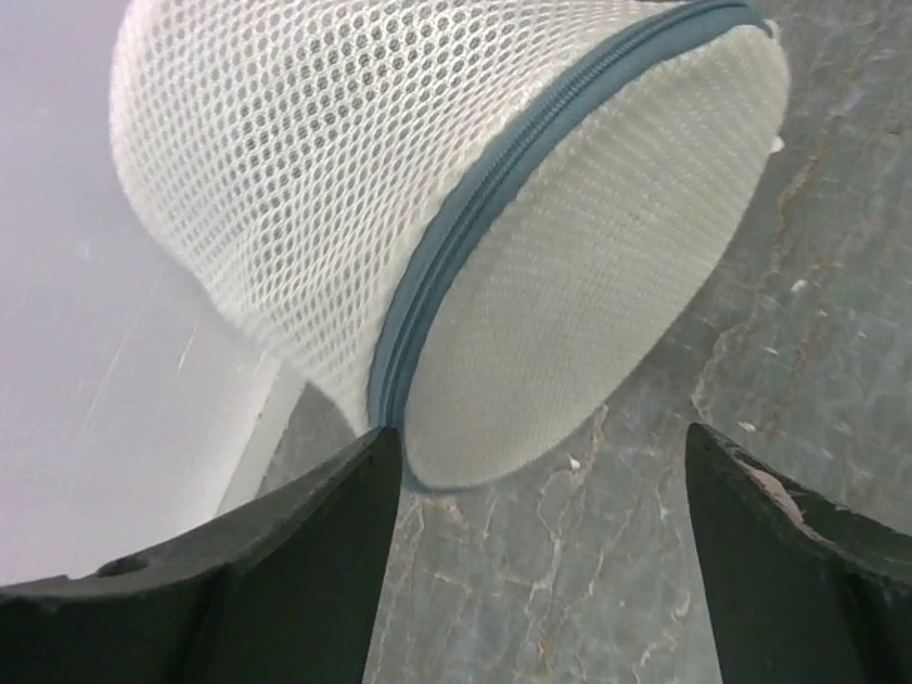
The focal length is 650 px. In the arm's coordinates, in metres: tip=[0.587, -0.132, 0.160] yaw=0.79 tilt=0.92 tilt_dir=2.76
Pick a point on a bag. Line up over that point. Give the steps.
Bag: pixel (439, 179)
Going straight down, the gripper lands at: (689, 383)
Error right in the picture: about -0.012 m
Error up in the picture: about 0.056 m
Picture right, in the arm's axes = (cos(yaw), sin(yaw)) = (cos(0.79), sin(0.79)) = (0.704, 0.710)
Picture up, in the arm's axes = (-sin(yaw), cos(yaw)) = (-0.710, 0.704)
Move = error right * picture right + error up * picture up = -0.012 * (0.704, 0.710) + 0.056 * (-0.710, 0.704) = (-0.048, 0.031) m
New position = tip + move = (0.587, -0.132) + (-0.048, 0.031) = (0.539, -0.101) m
Length of the move = sqrt((-0.048)^2 + 0.031^2) = 0.057 m
Lined up before moving (within 0.02 m)? 0.057 >= 0.02, so no
